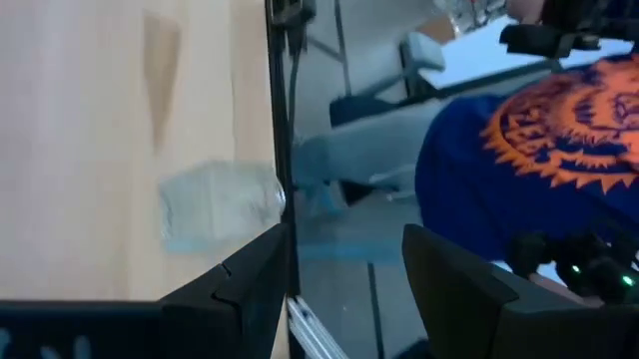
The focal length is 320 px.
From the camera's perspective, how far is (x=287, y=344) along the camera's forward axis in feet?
0.988

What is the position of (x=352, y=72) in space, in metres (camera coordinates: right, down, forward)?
(0.212, -0.741, 2.174)

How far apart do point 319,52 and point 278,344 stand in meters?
1.875

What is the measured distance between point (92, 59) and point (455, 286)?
0.259m

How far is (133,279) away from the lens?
0.211 metres

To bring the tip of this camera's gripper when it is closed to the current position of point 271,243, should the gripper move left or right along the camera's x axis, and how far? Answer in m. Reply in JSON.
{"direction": "left", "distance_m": 0.024}

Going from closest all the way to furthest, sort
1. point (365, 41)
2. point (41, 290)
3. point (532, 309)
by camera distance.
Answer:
point (532, 309)
point (41, 290)
point (365, 41)

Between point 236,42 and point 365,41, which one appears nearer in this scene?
point 236,42

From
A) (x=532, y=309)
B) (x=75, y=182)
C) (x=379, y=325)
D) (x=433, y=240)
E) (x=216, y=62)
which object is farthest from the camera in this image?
(x=379, y=325)

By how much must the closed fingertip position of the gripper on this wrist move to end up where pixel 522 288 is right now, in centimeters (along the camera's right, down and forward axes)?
(3.0, 0.2, -4.6)

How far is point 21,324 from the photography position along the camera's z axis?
3.4 centimetres

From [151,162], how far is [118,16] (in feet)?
0.366

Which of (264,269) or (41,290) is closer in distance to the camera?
(264,269)

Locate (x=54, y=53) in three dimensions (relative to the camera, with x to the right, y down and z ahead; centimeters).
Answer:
(-16.8, -8.1, 20.2)

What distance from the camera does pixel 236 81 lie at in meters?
0.315

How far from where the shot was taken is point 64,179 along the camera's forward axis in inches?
7.59

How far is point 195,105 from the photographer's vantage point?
0.897 ft

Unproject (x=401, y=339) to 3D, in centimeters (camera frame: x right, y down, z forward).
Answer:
(51.2, 100.3, 204.9)

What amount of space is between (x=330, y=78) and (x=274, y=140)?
1.732 meters

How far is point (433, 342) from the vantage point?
8.5 cm

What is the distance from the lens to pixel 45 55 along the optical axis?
19.8 centimetres

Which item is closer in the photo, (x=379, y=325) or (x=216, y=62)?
(x=216, y=62)

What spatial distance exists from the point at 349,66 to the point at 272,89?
1938 millimetres

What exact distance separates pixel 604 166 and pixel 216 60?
1.902ft

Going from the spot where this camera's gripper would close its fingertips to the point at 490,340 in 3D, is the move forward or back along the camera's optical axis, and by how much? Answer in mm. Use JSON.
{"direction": "back", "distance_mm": 48}

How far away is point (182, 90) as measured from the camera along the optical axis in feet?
0.875

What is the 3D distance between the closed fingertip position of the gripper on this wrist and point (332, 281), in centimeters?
163.2
